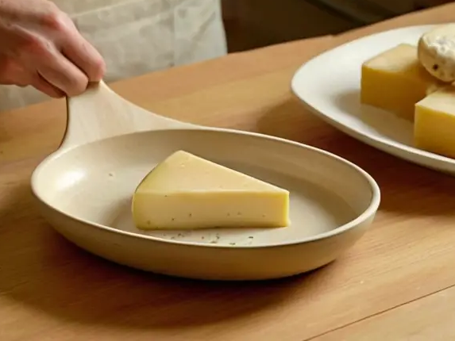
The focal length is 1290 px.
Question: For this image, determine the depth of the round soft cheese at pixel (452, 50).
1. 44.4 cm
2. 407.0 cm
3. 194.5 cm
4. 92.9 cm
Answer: 4

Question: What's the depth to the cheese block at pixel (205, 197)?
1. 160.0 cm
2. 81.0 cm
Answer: 2

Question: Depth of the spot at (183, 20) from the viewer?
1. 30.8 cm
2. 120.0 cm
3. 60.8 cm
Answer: 2

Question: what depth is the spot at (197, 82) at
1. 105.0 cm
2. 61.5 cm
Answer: 1

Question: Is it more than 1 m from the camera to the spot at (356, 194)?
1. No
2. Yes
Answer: 1

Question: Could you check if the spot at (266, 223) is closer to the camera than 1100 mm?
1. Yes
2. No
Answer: 1

